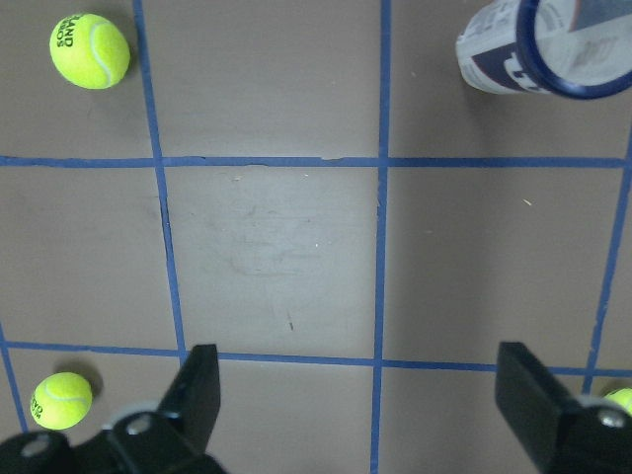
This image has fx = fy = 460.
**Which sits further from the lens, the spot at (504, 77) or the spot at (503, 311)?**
the spot at (503, 311)

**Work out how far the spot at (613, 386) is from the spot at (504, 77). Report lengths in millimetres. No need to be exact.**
407 mm

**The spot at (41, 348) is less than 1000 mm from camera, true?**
yes

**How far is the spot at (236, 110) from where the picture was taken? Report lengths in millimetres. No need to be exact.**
471 mm

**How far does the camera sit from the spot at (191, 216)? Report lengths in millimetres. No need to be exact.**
514 mm

